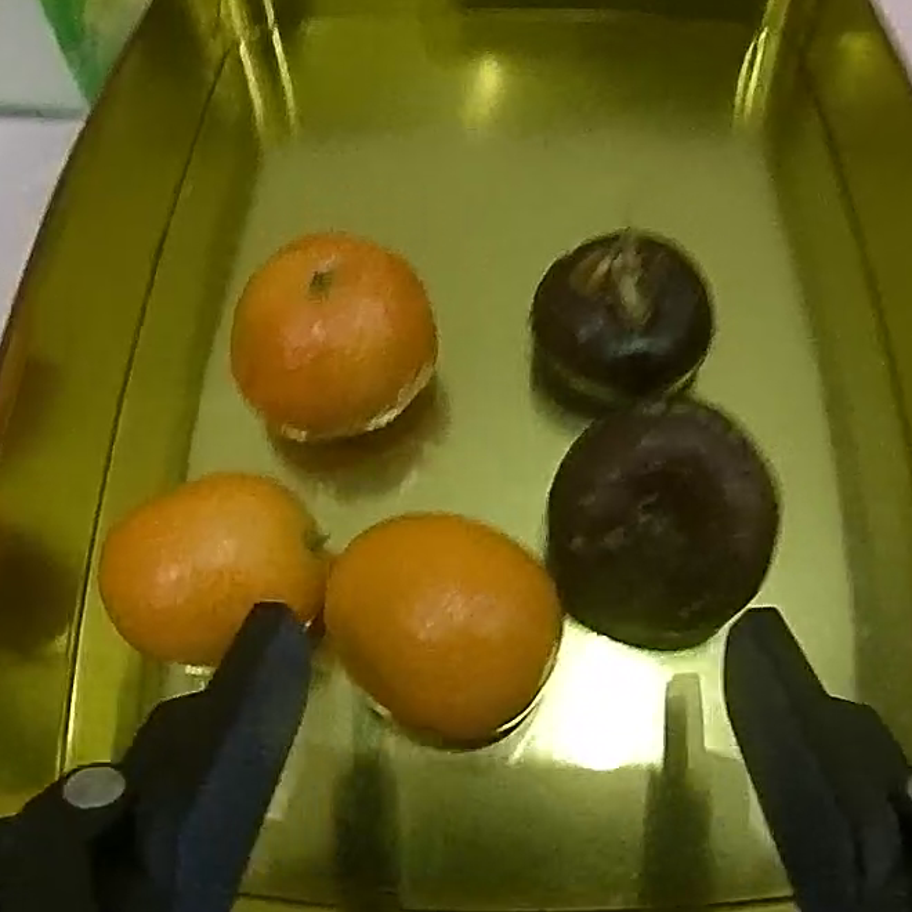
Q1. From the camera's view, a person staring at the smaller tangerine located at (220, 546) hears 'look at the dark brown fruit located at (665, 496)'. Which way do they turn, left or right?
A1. Right

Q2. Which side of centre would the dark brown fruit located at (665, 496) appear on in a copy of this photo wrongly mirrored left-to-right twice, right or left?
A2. Right

